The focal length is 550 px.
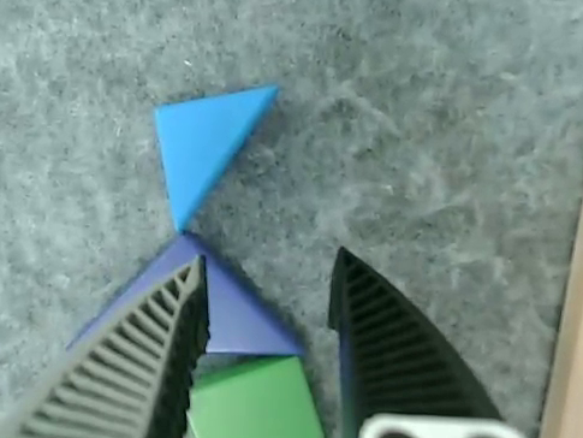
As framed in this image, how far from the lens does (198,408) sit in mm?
149

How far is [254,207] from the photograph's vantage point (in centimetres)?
15.3

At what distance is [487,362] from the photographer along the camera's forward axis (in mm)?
165

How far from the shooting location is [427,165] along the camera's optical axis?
15.7 cm

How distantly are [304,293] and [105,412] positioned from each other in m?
0.083

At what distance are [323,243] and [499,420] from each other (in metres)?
0.080

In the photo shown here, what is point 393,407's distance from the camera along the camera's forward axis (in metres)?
0.086

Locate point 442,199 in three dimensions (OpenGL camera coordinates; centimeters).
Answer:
(4.3, 0.6, -15.8)

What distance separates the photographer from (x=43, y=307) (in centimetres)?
15.1

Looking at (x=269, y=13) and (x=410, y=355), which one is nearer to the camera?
(x=410, y=355)

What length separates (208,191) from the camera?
0.475ft

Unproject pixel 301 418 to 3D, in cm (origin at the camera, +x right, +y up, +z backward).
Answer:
(0.2, -5.4, -15.2)

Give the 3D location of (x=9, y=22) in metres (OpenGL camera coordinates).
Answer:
(-0.077, 0.054, -0.143)

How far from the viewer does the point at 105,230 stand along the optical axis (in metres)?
0.150

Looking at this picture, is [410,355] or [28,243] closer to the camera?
[410,355]

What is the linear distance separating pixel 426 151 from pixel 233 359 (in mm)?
79

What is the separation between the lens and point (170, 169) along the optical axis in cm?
14.1

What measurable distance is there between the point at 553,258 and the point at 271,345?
0.085 meters

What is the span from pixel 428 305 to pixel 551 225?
0.136 ft

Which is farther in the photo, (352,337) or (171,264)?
(171,264)

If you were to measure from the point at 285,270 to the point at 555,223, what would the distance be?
78mm
